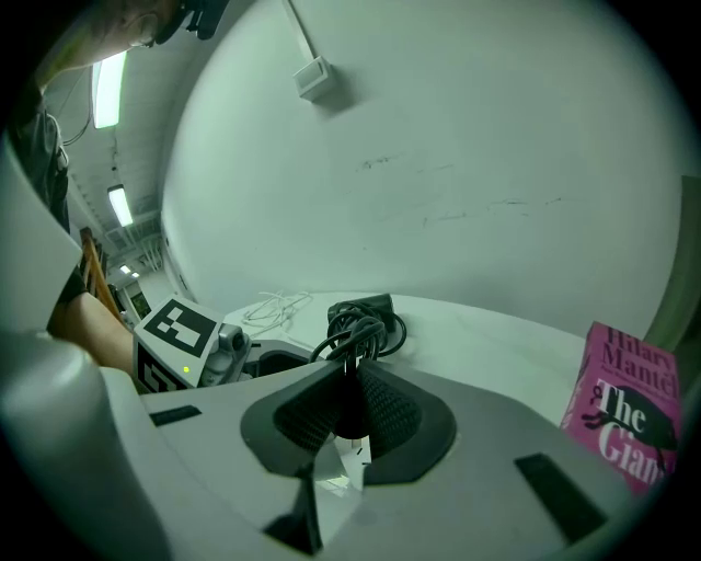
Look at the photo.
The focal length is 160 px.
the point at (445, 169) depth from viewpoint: 261 millimeters
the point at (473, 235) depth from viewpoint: 289 millimeters
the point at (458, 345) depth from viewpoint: 220 millimeters
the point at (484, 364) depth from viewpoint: 176 millimeters
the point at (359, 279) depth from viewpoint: 466 millimeters
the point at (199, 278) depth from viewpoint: 1257 millimeters
